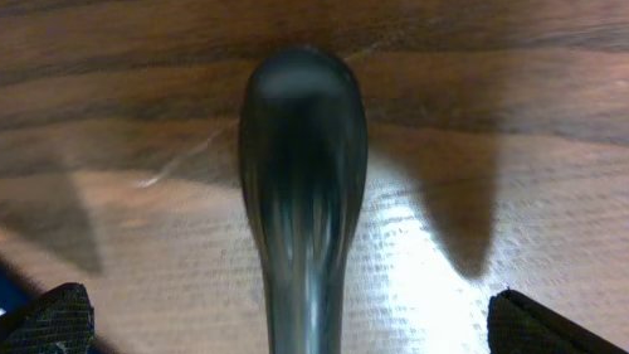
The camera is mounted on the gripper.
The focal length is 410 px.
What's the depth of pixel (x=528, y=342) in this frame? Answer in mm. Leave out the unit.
83
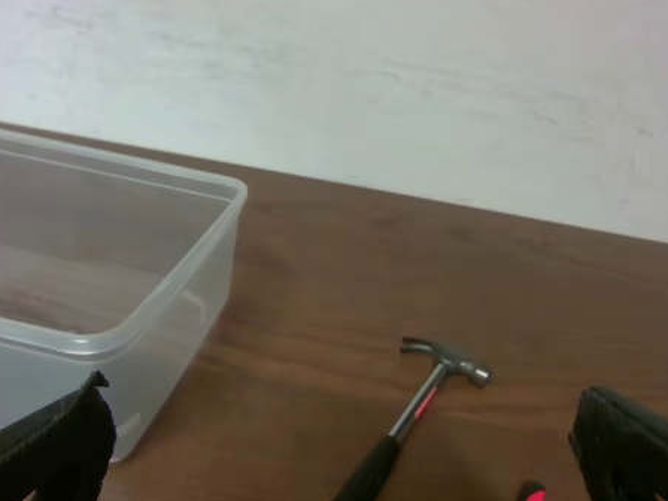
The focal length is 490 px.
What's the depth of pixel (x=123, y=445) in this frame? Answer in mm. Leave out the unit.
249
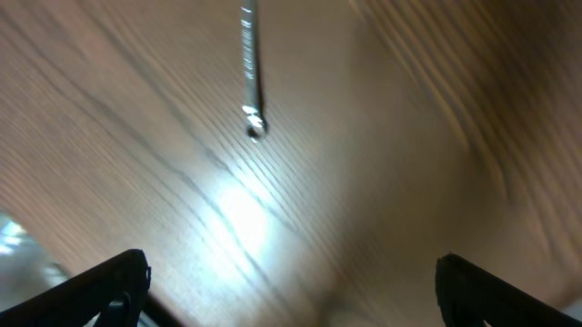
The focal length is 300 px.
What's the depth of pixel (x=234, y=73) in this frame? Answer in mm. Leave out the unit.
283
